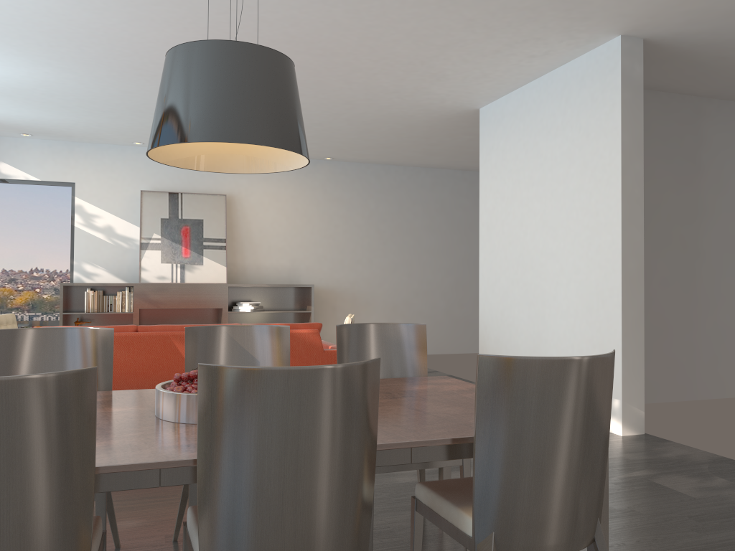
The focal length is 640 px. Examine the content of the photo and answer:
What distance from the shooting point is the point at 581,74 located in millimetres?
5477

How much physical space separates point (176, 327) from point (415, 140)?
16.3ft

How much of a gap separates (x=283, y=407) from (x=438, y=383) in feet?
5.00

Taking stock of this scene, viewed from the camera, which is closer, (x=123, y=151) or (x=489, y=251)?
(x=489, y=251)

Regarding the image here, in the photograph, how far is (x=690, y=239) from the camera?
6.55 meters

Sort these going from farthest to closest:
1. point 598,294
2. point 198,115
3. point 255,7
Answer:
point 598,294 > point 255,7 > point 198,115

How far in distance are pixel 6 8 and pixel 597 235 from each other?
4.83m

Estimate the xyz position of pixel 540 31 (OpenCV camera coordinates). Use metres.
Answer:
(1.35, -1.86, 4.96)

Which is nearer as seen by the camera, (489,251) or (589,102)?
(589,102)

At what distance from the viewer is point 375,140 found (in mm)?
8726

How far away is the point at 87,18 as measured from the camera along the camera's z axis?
4772mm

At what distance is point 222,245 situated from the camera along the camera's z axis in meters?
9.33

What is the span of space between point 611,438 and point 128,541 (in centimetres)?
355

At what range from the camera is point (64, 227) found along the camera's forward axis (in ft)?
29.4

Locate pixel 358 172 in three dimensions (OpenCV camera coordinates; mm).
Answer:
(-146, -1583, 10340)

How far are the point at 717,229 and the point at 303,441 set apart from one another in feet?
21.2

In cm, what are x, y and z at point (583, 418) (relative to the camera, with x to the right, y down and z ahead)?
(61, 42, 178)

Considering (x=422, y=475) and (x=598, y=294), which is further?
(x=598, y=294)

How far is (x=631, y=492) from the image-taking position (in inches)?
141

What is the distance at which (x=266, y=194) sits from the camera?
32.3ft

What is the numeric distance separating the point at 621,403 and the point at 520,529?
11.6 ft

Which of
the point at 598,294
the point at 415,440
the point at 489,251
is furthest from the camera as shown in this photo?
the point at 489,251

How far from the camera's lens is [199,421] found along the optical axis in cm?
155
